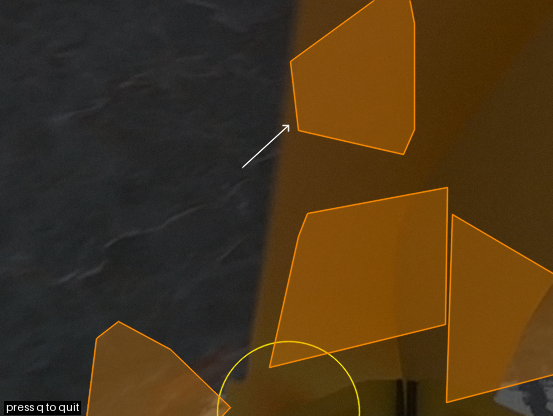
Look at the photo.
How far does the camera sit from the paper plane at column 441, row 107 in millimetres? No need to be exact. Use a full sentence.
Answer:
The z-distance from the camera to the paper plane at column 441, row 107 is 126 mm.
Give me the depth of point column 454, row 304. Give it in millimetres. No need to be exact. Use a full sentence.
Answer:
The camera is separated from point column 454, row 304 by 130 mm.
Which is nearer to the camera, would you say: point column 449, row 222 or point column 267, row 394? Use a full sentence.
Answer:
Between point column 449, row 222 and point column 267, row 394, the lens is nearest to point column 449, row 222.
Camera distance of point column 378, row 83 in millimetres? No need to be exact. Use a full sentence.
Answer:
In this image, the depth of point column 378, row 83 is roughly 130 mm.
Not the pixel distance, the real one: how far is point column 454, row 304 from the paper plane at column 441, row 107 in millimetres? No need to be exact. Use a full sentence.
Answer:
The straight-line distance between point column 454, row 304 and the paper plane at column 441, row 107 is 35 mm.
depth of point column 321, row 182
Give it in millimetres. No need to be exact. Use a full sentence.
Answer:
Along the camera's viewing axis, point column 321, row 182 is 138 mm out.
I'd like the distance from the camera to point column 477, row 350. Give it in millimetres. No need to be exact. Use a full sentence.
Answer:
The camera sees point column 477, row 350 at a depth of 131 mm.
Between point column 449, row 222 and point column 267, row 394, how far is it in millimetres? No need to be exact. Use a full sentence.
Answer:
The 3D distance between point column 267, row 394 and point column 449, row 222 comes to 51 mm.
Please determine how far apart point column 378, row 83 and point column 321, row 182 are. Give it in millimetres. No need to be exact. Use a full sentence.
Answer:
The 3D distance between point column 378, row 83 and point column 321, row 182 comes to 21 mm.
